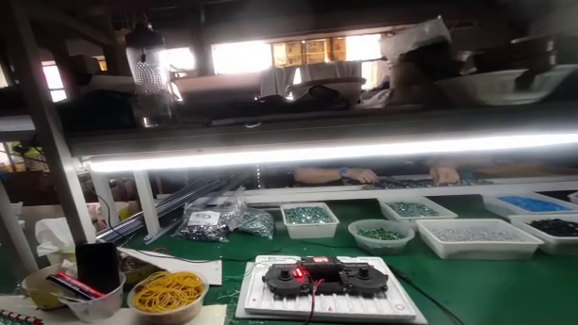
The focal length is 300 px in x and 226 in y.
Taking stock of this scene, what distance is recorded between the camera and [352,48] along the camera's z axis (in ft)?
26.334

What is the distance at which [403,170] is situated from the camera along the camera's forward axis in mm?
1525

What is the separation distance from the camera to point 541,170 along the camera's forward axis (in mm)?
1534

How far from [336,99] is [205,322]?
563 mm

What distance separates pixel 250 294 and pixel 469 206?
777 millimetres

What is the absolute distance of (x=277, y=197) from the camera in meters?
1.179

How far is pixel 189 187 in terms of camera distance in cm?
108.2

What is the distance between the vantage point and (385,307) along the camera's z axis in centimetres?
52.2

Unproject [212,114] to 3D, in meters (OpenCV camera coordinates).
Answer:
(-0.138, -0.114, 0.522)

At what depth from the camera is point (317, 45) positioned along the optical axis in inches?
313.94

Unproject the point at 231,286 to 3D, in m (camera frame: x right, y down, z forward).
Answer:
(-0.121, 0.344, 0.591)

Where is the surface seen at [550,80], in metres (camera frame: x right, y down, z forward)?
(0.362, -0.153, 0.501)

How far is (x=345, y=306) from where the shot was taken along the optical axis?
1.708ft

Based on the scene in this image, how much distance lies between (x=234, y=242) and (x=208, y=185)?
13.93 inches

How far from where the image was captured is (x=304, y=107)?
20.30 inches
